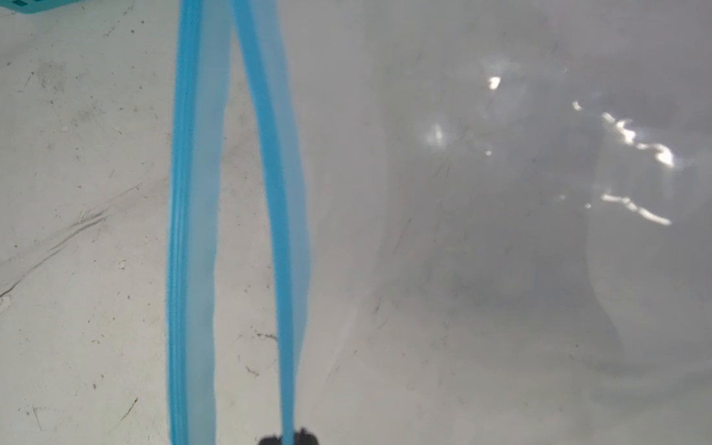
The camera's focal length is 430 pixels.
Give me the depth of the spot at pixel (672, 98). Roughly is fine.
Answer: Around 0.20 metres.
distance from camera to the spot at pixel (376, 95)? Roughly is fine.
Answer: Around 0.21 metres.
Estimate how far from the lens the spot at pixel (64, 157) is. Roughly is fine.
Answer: Around 0.22 metres.
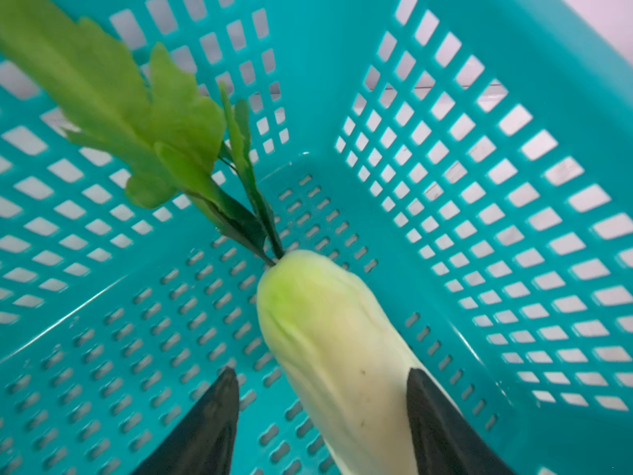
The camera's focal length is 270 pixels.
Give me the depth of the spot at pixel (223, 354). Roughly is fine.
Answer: Around 0.14 metres.
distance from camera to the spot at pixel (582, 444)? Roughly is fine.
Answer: Around 0.11 metres.
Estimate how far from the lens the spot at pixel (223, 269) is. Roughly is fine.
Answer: Around 0.15 metres.
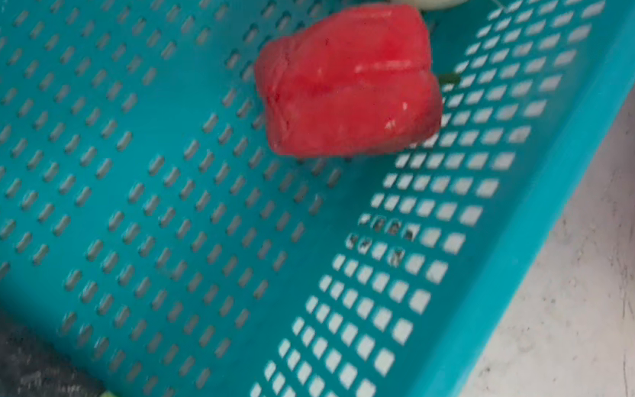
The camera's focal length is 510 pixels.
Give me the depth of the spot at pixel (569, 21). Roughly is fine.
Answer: Around 0.20 metres.
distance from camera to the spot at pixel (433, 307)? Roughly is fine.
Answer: Around 0.17 metres.
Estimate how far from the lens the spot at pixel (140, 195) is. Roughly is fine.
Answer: Around 0.24 metres.
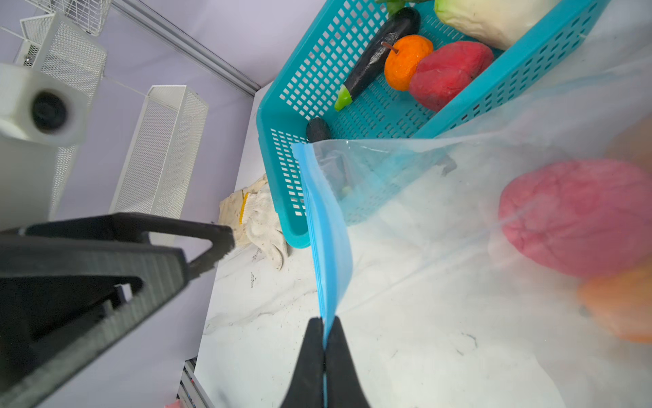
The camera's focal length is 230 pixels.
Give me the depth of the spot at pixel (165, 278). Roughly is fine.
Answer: Around 0.09 metres.
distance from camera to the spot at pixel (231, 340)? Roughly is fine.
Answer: Around 0.47 metres.
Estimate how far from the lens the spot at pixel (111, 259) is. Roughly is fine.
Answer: Around 0.09 metres.
